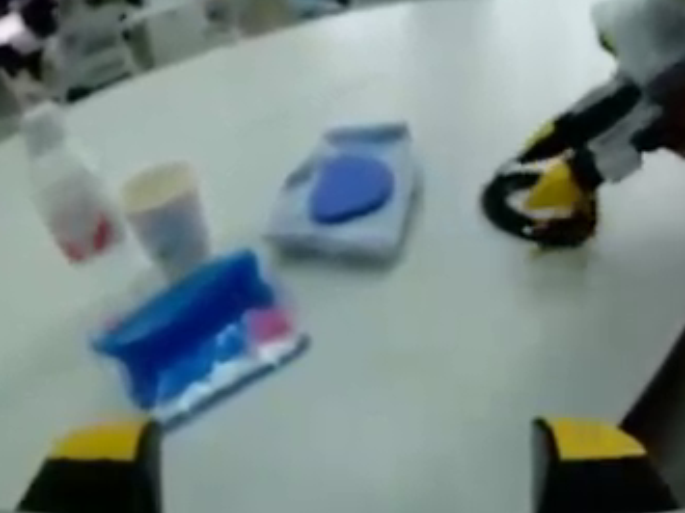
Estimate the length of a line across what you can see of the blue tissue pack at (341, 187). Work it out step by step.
Actual size ≈ 12.7 cm
Edges: (286, 181), (414, 195)
Size in pixels = √((414 - 286)² + (195 - 181)²) = 129 px
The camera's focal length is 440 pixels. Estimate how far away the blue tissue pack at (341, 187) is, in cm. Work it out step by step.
Distance from the camera = focal length · actual size / size in pixels = 440 · 12.7 / 129 = 43.3 cm
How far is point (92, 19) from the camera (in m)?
2.338
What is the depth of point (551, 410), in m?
0.222
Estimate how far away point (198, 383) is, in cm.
25.9
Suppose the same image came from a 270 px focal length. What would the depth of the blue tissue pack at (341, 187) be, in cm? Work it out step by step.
Distance from the camera = focal length · actual size / size in pixels = 270 · 12.7 / 129 = 26.6 cm
